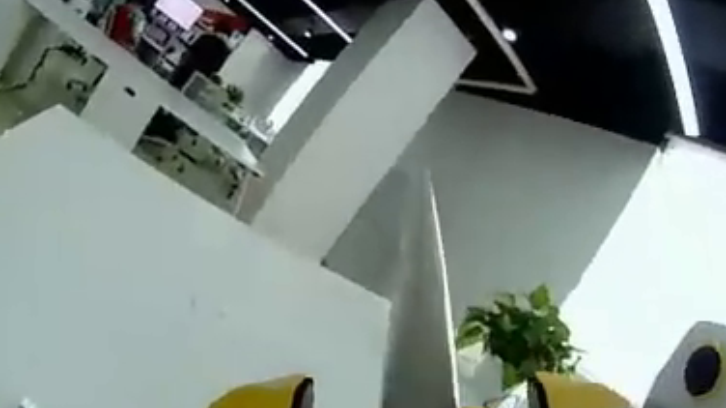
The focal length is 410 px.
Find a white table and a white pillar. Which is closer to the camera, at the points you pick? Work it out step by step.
White table: at (70, 285), depth ≈ 34.8 cm
White pillar: at (358, 118), depth ≈ 293.6 cm
Comparison: 34.8 < 293.6
Closer to the camera: white table
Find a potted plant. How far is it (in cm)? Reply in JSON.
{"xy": [522, 331], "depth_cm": 108.1}
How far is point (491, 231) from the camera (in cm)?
312.4
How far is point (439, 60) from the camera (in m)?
3.11
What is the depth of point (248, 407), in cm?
8.7
